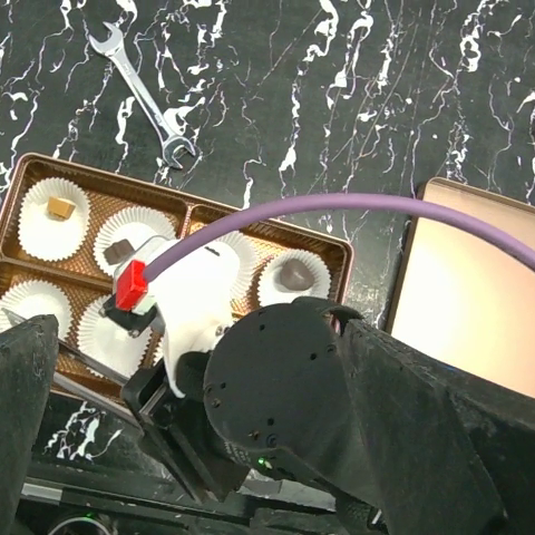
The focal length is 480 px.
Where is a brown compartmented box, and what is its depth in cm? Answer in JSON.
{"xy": [11, 266], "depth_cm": 44.0}
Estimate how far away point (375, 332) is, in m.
0.128
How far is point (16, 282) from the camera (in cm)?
44.8
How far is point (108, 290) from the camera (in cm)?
45.6
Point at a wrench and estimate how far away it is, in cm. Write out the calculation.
Pixel: (110, 47)
Edges: (107, 40), (178, 152)
Size in the image = sqrt((178 - 107)**2 + (152 - 40)**2) = 133 px
True size ~ 13.9 cm
Depth = focal length * true size / size in the image = 480 * 13.9 / 133 = 50.2 cm
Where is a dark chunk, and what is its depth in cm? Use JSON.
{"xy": [298, 279], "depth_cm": 47.2}
